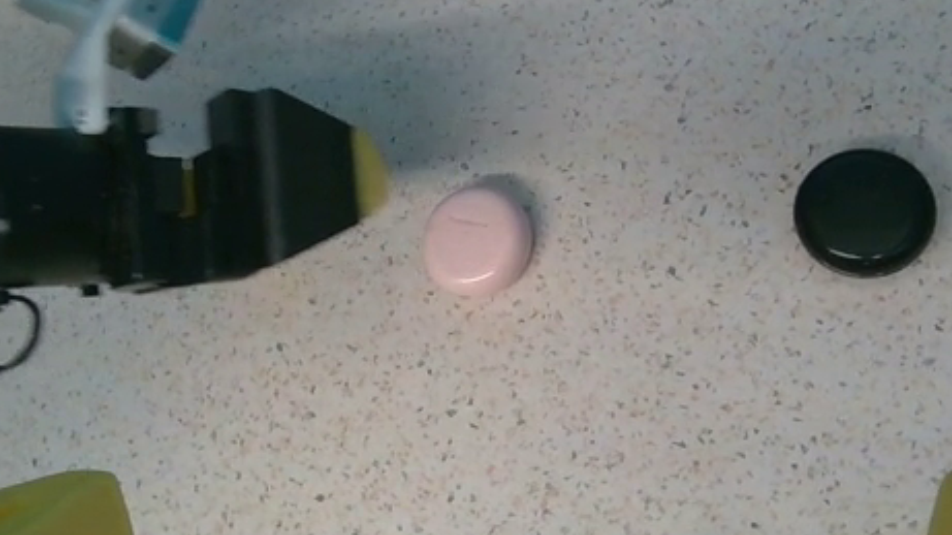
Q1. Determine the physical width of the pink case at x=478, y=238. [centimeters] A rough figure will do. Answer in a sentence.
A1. From the image, the width of the pink case at x=478, y=238 is estimated at 5 centimeters.

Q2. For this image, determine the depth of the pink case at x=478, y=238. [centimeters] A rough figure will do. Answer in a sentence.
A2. Seen from the camera, the pink case at x=478, y=238 lies at a depth of 35 centimeters.

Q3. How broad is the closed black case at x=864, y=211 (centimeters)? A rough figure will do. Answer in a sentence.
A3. The estimated width of the closed black case at x=864, y=211 is 5 centimeters.

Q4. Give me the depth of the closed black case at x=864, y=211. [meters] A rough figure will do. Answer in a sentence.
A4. Seen from the camera, the closed black case at x=864, y=211 lies at a depth of 0.29 meters.

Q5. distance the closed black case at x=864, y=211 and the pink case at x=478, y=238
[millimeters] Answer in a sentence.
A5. The distance separating the closed black case at x=864, y=211 and the pink case at x=478, y=238 is roughly 153 millimeters.

